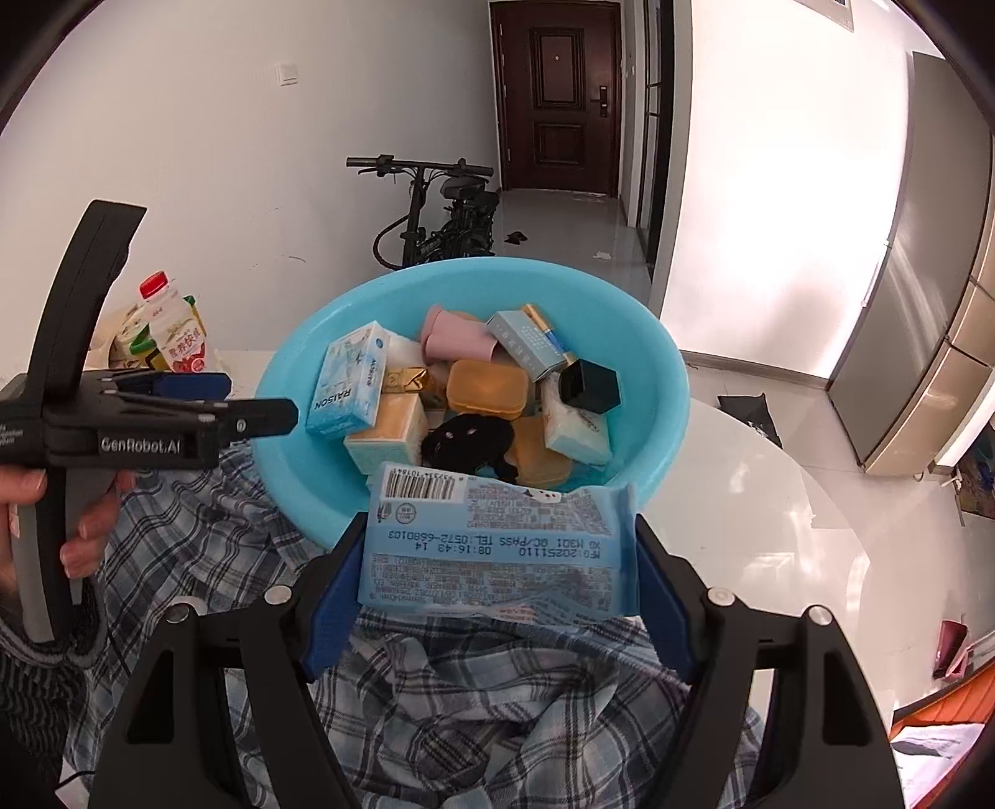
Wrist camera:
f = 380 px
Q: need width of the black hexagonal box
Give it in centimeters. Round it. Just the number.
A: 5
Q: Work out which of the white worktop and the blue tissue packet is closer to the camera.
A: blue tissue packet
Q: I'd like to know the distance between the blue tissue packet at (x=497, y=548) and the blue plaid cloth at (x=497, y=703). Give it in centimeters. Round it. Just the number.
A: 14
